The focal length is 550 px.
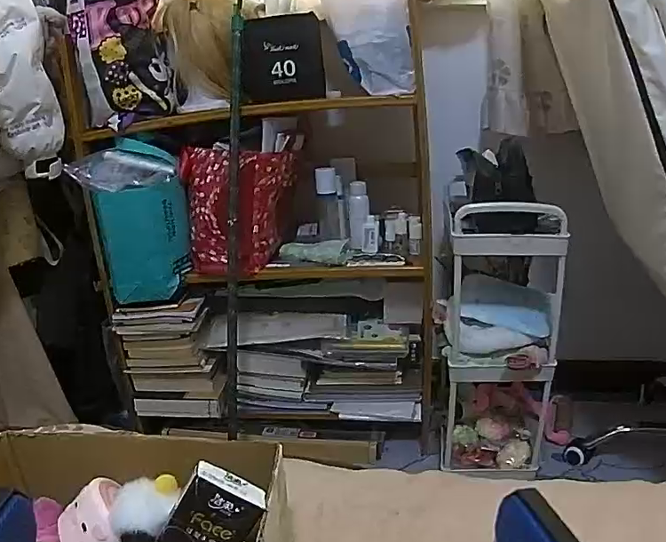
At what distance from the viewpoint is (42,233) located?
1102 mm

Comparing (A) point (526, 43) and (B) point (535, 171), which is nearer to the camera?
(A) point (526, 43)

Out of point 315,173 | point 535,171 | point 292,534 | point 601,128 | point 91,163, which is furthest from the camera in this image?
point 535,171

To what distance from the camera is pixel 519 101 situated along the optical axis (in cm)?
104.9

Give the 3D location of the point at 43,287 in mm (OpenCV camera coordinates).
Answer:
(-657, 25, 1125)

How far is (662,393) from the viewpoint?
120.5 centimetres

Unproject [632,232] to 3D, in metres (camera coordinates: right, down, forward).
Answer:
(0.473, -0.072, 0.771)

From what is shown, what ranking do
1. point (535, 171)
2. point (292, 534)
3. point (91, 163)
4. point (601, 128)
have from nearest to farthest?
point (292, 534) < point (601, 128) < point (91, 163) < point (535, 171)

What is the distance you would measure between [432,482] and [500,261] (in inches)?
27.70

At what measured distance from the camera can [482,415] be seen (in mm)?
1099

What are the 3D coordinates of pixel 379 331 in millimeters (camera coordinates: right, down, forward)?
(98, 126, 1139)

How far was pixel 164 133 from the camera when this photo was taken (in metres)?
1.04

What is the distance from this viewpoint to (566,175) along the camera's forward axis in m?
1.19

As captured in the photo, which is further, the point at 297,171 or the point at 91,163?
the point at 297,171

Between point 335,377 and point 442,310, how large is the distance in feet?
0.95

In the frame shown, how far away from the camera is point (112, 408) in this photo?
4.011 feet

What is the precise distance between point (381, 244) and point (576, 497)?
734mm

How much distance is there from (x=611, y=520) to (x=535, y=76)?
0.91 meters

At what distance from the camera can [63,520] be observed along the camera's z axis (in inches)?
13.20

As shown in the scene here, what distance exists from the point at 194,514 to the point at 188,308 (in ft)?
2.74

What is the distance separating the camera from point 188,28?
3.190 feet

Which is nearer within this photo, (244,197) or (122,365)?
(244,197)

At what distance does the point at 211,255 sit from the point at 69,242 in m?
0.39
